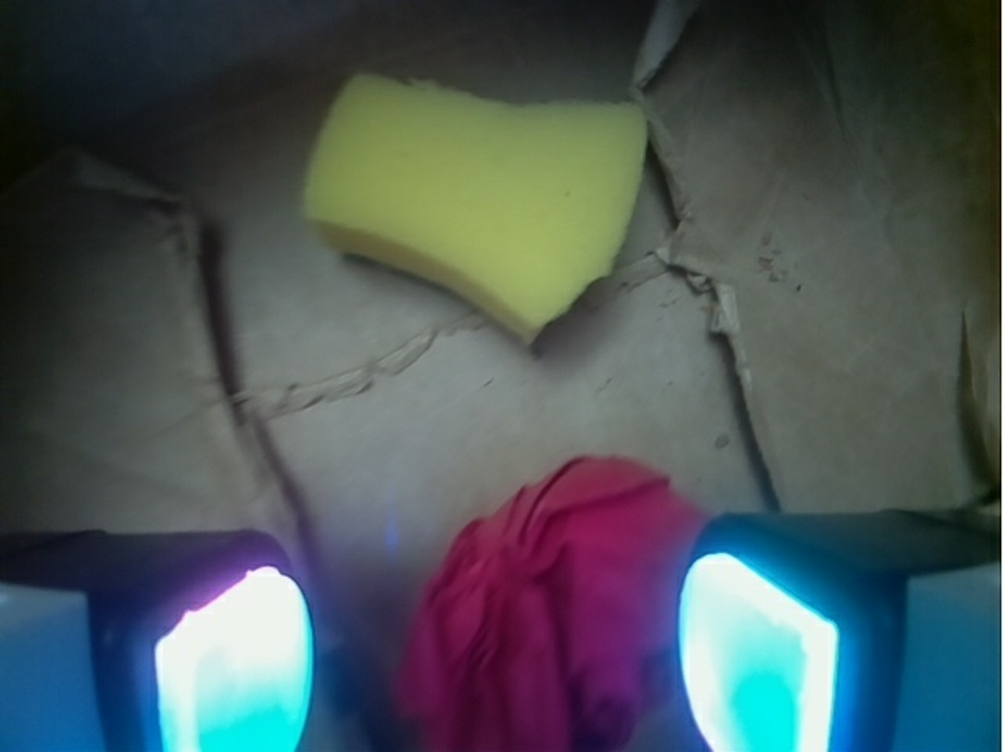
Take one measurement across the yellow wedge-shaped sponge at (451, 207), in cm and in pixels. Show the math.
Physical size ≈ 5.4 cm
Opposite edges: (305, 192), (626, 227)
Size in pixels = √((626 - 305)² + (227 - 192)²) = 323 px
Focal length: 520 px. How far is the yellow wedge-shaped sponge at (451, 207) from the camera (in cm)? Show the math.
Depth = focal length × physical size / size in pixels = 520 × 5.4 / 323 = 8.7 cm
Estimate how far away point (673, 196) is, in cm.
11.1
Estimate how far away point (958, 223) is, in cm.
11.2
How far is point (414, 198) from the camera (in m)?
0.084
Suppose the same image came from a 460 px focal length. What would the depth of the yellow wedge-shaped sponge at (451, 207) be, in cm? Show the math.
Depth = focal length × physical size / size in pixels = 460 × 5.4 / 323 = 7.7 cm
